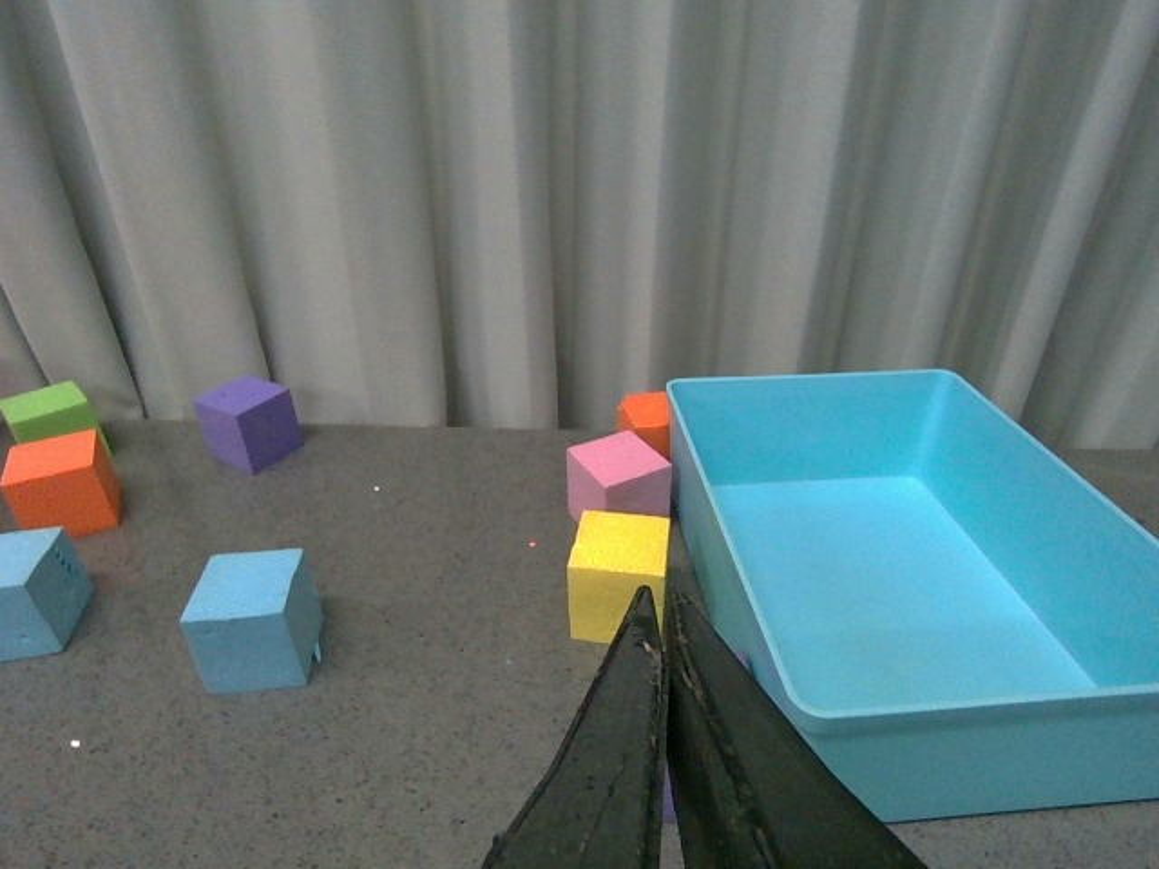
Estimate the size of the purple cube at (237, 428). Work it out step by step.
Real size: about 8.2 cm
Opposite edges: (205, 439), (294, 409)
Size in the image = sqrt((294 - 205)^2 + (439 - 409)^2) = 94 px
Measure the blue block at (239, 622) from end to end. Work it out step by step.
Real size: about 8.5 cm
Opposite edges: (182, 627), (321, 616)
Size in the image = sqrt((321 - 182)^2 + (627 - 616)^2) = 139 px
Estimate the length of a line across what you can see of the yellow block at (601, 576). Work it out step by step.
Real size: about 5.9 cm
Opposite edges: (567, 574), (664, 581)
Size in the image = sqrt((664 - 567)^2 + (581 - 574)^2) = 97 px
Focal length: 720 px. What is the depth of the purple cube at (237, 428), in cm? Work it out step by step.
Distance from the camera = focal length * real size / size in the image = 720 * 8.2 / 94 = 62.8 cm
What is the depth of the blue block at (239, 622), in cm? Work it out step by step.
Distance from the camera = focal length * real size / size in the image = 720 * 8.5 / 139 = 44.0 cm
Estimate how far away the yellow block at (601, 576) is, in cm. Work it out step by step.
Distance from the camera = focal length * real size / size in the image = 720 * 5.9 / 97 = 43.8 cm
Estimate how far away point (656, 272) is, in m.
0.649
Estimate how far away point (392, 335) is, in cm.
66.8
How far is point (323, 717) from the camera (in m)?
0.417
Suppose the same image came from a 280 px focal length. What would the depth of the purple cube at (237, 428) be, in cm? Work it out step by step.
Distance from the camera = focal length * real size / size in the image = 280 * 8.2 / 94 = 24.4 cm
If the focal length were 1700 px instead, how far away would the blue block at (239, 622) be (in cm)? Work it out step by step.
Distance from the camera = focal length * real size / size in the image = 1700 * 8.5 / 139 = 104.0 cm
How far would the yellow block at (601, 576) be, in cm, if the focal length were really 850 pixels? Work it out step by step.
Distance from the camera = focal length * real size / size in the image = 850 * 5.9 / 97 = 51.7 cm
